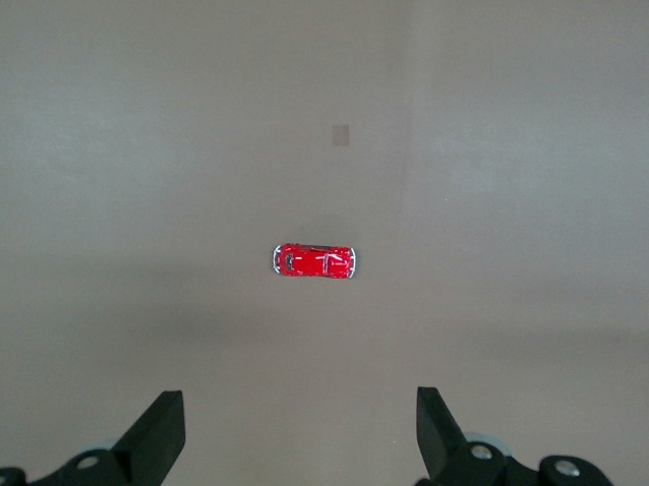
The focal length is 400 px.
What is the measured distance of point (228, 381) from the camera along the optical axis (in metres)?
0.599

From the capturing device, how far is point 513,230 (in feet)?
1.881

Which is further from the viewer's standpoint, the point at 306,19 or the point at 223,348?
the point at 223,348

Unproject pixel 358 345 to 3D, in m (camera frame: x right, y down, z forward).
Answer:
(0.052, 0.154, 0.593)

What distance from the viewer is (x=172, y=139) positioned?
55.9 cm

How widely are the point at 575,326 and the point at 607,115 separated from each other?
31.2cm

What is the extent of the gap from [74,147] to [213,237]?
0.231 metres

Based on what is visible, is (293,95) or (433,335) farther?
(433,335)

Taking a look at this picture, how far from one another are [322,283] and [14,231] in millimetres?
455

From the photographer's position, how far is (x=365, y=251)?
0.578m

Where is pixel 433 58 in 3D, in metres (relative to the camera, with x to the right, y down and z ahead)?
(0.152, -0.257, 0.547)

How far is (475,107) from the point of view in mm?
554

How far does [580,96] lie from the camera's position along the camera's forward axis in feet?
1.812

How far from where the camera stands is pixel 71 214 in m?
0.570

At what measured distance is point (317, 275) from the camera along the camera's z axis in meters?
0.565

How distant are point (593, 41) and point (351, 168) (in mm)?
379

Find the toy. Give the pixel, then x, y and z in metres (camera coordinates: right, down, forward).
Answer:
(315, 259), at (-0.012, 0.024, 0.552)
